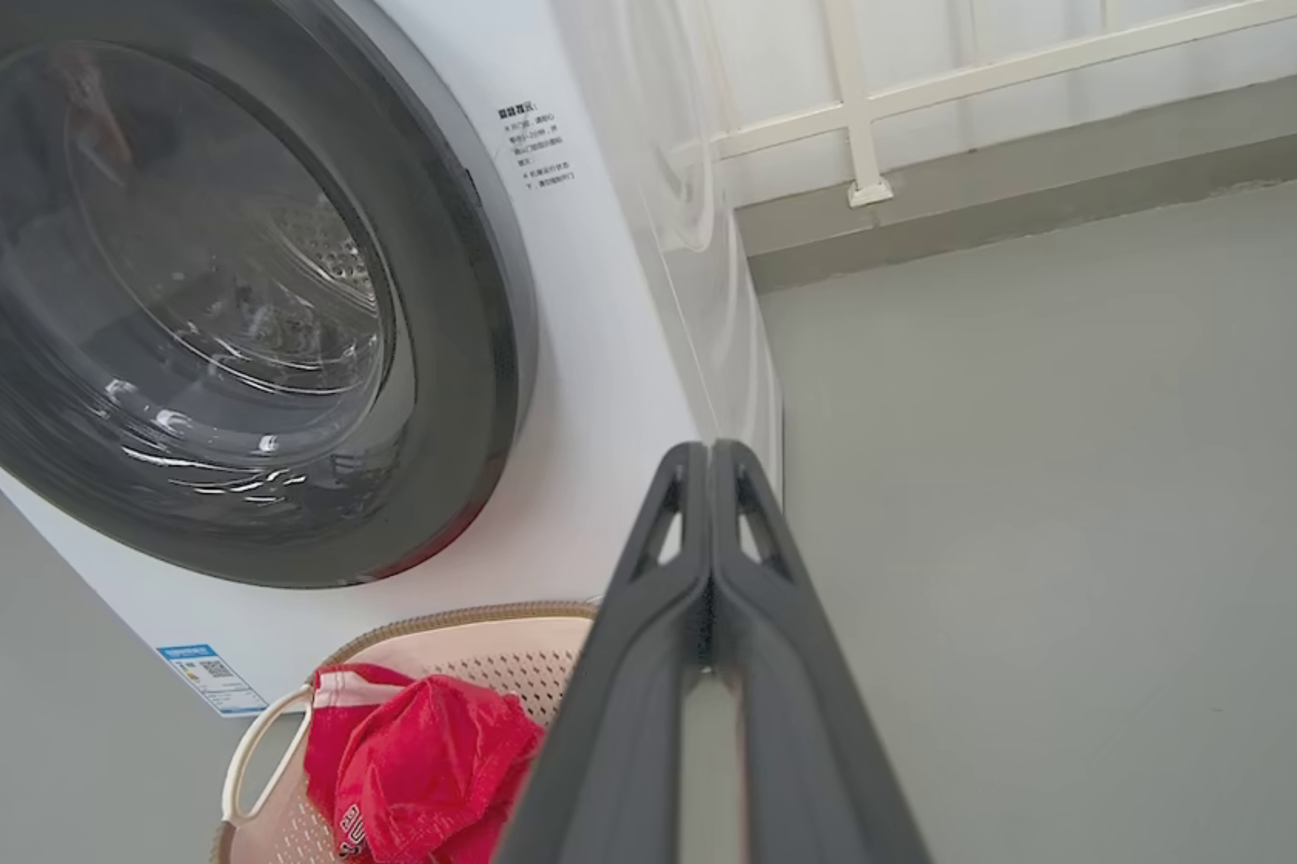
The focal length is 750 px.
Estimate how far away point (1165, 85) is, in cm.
124.3
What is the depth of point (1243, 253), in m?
0.94
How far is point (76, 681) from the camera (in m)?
0.92
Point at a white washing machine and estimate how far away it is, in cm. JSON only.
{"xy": [202, 120], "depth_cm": 44.9}
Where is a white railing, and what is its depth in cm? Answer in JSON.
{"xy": [818, 120], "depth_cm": 119.2}
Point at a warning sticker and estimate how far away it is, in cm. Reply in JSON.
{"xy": [532, 128], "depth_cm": 41.1}
